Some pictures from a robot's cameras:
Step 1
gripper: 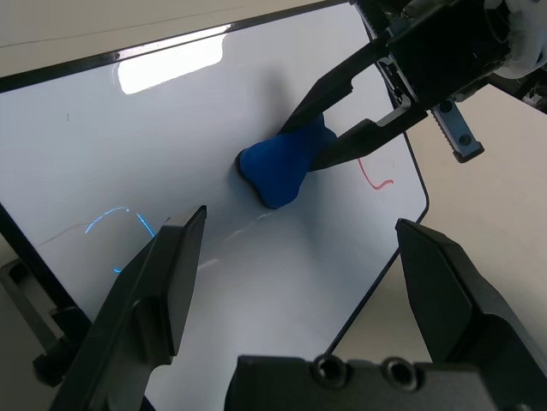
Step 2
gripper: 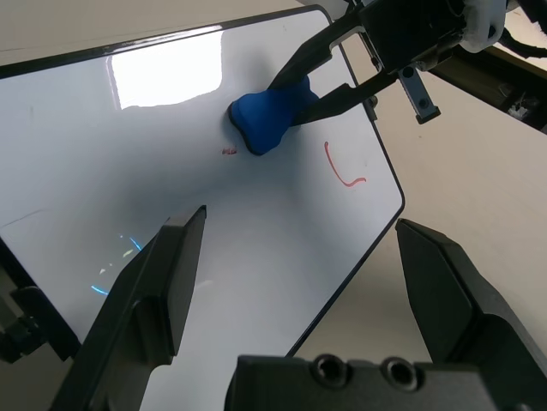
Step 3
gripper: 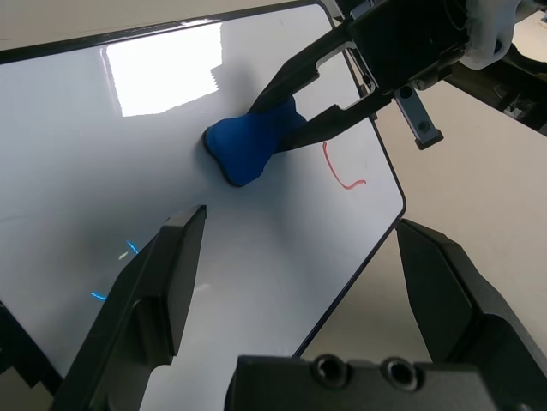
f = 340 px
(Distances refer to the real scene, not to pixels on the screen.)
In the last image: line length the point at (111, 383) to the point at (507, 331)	0.085 m
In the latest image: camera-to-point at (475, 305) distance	0.081 m
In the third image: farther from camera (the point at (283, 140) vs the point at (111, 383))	The point at (283, 140)
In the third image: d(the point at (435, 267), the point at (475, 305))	0.019 m
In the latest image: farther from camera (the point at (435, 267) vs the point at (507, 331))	The point at (435, 267)
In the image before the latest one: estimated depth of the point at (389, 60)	0.196 m
